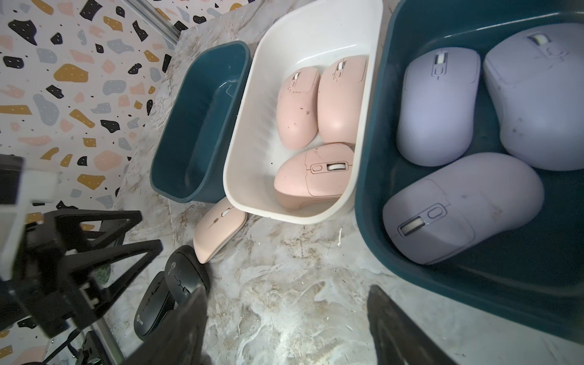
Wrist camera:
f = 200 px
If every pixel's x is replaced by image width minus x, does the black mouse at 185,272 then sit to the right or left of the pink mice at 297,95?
right
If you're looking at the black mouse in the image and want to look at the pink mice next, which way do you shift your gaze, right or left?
right
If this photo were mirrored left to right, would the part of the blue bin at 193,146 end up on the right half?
yes
